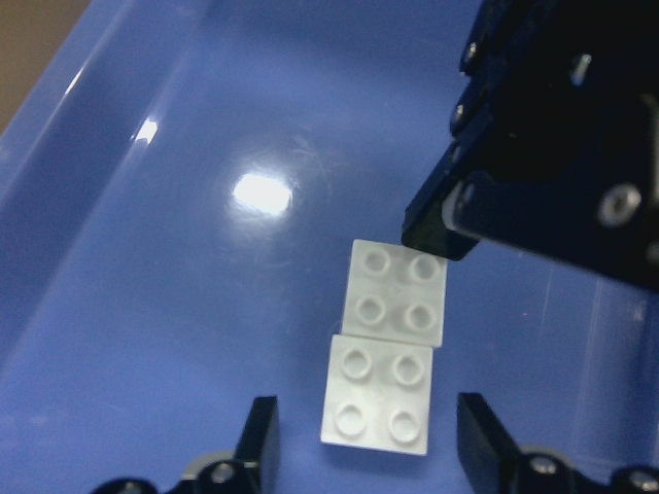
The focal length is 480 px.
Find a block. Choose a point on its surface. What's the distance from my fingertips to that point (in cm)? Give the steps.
Where the fingertips would meet: at (366, 419), depth ≈ 16.0 cm
Block: at (378, 380), depth ≈ 14.5 cm
Forward = object depth − fingertip depth = 14.5 − 16.0 = -1.5 cm
Right of the fingertips ≈ 0.2 cm
Down from the fingertips ≈ -1.7 cm
Total distance = √(forward² + right² + down²) = √((-1.5)² + 0.2² + (-1.7)²) = 2.3 cm
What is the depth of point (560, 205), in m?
0.06
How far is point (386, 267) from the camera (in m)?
0.15
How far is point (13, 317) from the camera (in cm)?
16.5
